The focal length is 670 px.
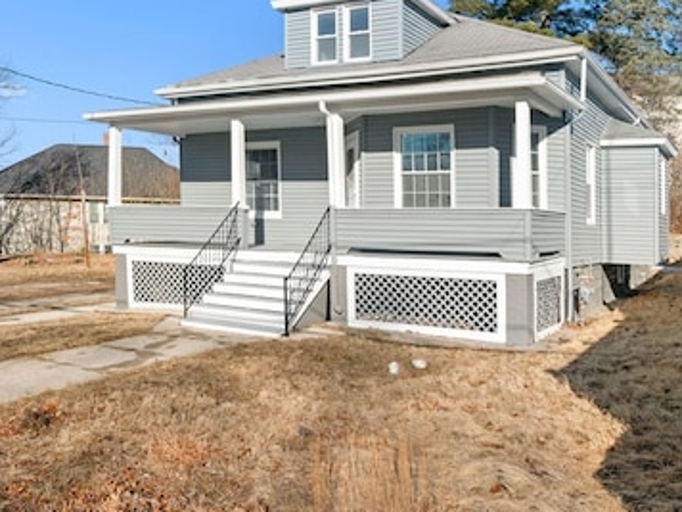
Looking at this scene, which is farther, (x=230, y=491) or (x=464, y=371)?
(x=464, y=371)

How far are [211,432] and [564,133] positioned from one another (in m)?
9.01

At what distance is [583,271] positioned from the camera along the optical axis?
42.4 ft

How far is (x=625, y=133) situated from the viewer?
557 inches

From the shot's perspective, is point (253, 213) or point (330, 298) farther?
point (253, 213)

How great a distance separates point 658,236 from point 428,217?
654cm

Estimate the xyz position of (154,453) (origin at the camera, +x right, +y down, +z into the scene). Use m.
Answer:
(-1.28, 1.36, 4.84)

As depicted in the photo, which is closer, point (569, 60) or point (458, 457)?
point (458, 457)

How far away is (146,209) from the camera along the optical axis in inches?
526

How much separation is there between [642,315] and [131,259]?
31.8 feet

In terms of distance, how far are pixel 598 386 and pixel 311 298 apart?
503 centimetres

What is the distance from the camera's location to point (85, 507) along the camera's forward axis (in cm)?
412

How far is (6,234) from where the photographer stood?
30802mm

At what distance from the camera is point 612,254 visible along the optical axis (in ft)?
46.0

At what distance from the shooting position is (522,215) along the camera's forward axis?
9486mm

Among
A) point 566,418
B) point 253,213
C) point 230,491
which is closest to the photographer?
point 230,491

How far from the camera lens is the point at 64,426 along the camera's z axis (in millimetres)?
5605

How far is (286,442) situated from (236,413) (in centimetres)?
83

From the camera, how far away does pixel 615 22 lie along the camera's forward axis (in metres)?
27.4

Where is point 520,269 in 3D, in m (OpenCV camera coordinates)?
(2.59, 0.19, 9.45)

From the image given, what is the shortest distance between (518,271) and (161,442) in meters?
5.97

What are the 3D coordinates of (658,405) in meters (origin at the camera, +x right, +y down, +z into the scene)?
(2.87, 1.35, 5.82)

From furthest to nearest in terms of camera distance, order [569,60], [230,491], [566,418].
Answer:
[569,60] → [566,418] → [230,491]
